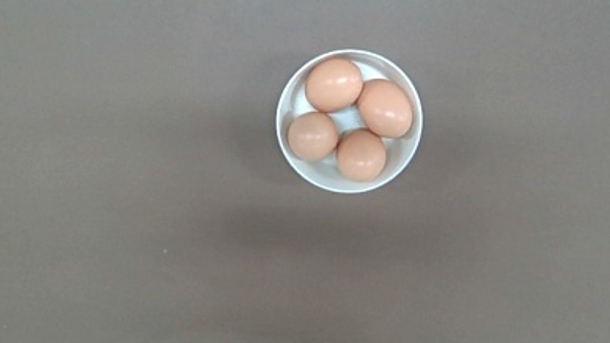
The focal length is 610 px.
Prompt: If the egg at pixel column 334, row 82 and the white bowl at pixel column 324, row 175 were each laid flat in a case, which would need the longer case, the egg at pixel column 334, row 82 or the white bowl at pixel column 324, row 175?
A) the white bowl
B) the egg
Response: A)

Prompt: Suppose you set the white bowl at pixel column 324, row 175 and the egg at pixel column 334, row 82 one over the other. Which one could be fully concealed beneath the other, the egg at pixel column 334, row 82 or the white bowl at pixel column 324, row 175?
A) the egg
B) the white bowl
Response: A)

